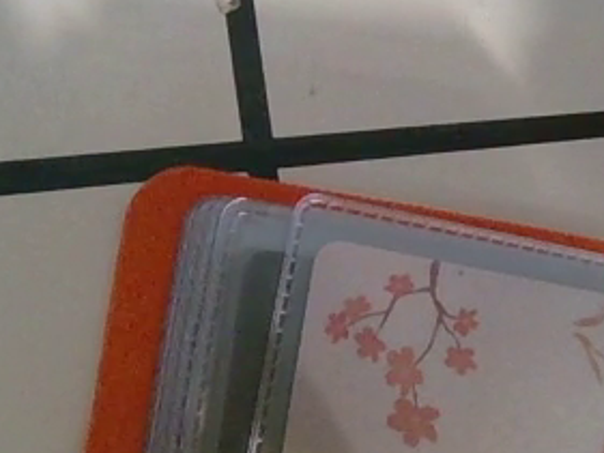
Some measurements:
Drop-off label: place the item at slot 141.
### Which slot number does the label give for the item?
The label gives slot 141.

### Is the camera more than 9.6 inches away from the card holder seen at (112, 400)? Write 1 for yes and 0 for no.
0

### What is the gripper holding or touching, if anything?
Can't tell; the gripper isn't in view.

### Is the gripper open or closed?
Can't tell; no gripper is visible.

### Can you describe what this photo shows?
An orange item with a rounded corner and a stack of clear plastic sleeves lies on a pale tiled surface with dark lines between the tiles. The top sleeve holds a pale card or sheet decorated with pink blossoms on a thin branch.

